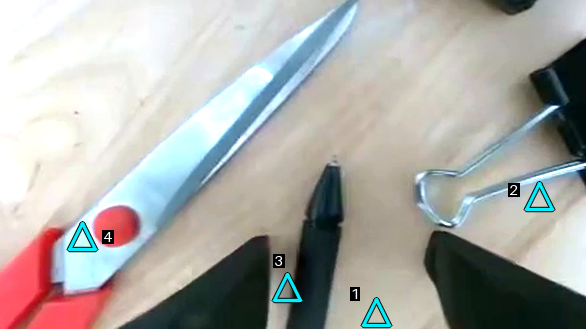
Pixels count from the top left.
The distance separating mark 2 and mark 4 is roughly 11 cm.
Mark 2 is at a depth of 10 cm.
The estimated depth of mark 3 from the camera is 11 cm.
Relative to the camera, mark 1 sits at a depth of 11 cm.
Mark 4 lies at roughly 11 cm from the camera.
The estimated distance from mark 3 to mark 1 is 2 cm.
